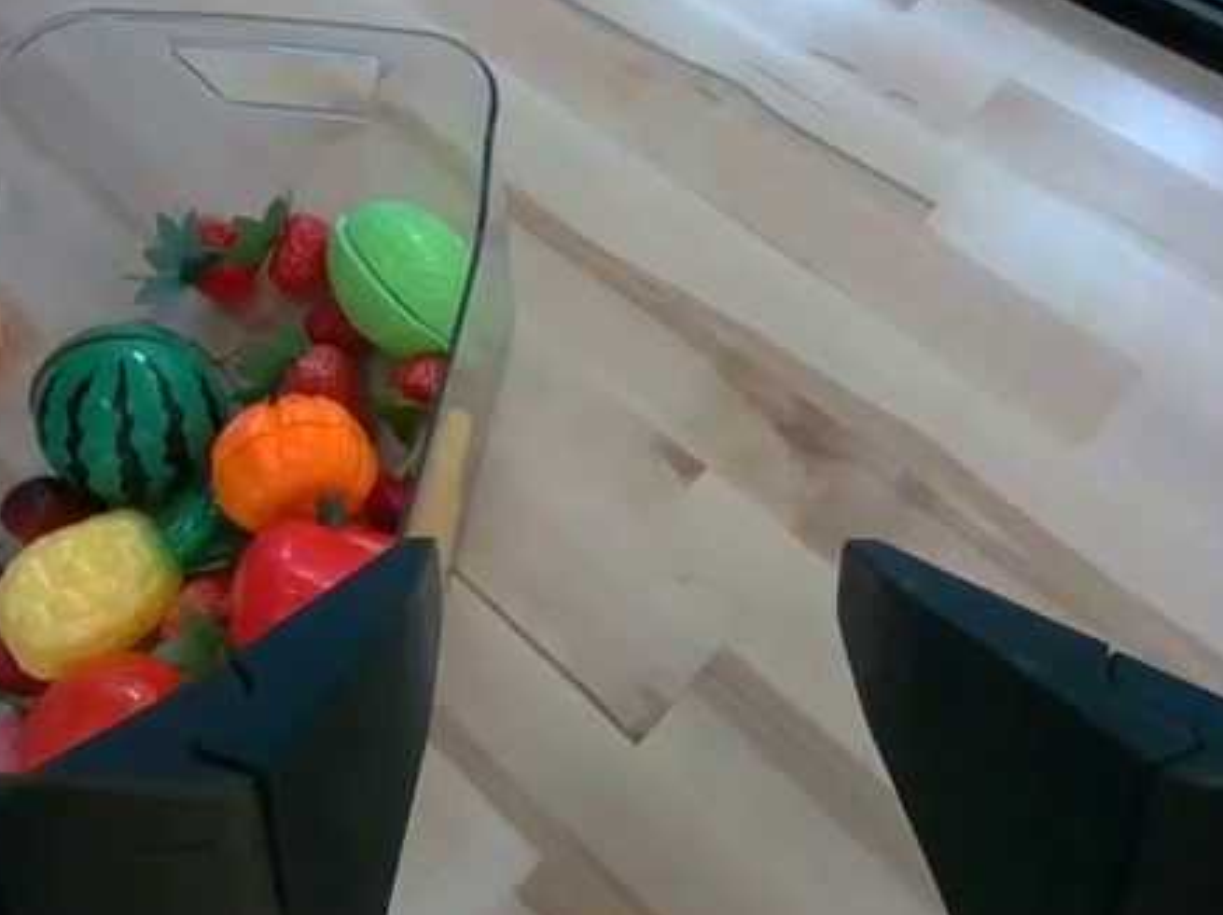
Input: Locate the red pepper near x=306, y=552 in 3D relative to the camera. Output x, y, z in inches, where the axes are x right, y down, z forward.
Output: (-3.1, 1.5, 10.5)
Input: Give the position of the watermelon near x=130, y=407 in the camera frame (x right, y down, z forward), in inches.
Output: (-5.6, -0.1, 11.4)
